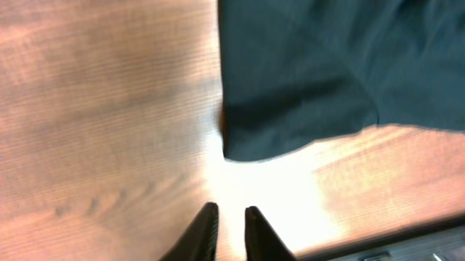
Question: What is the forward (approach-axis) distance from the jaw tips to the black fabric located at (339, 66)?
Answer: About 0.131m.

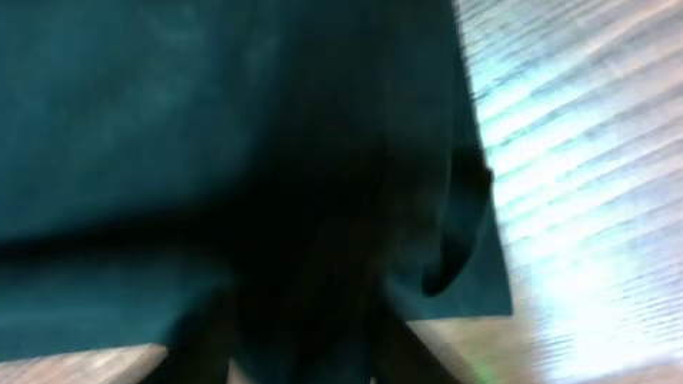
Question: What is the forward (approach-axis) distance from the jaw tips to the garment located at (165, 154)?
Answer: About 0.075m.

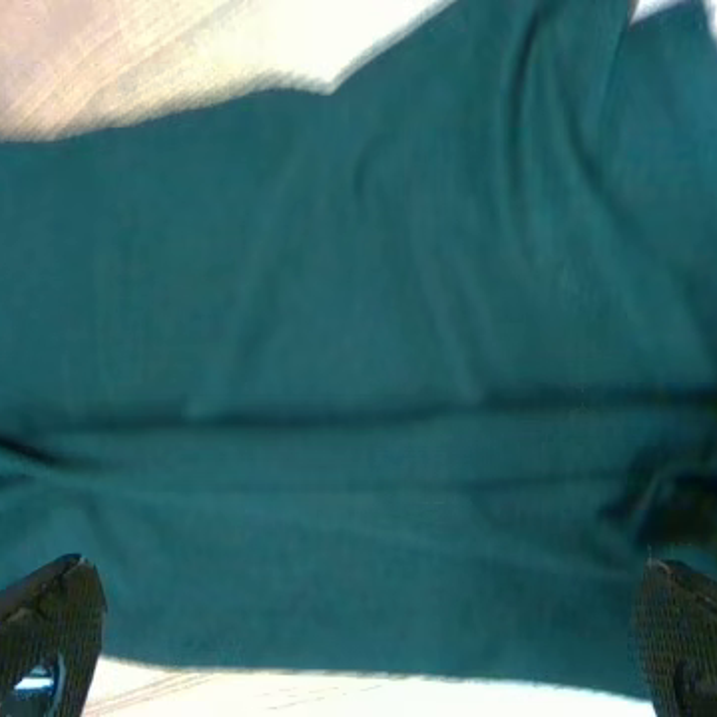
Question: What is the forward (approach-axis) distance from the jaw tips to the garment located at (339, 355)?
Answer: About 0.193m.

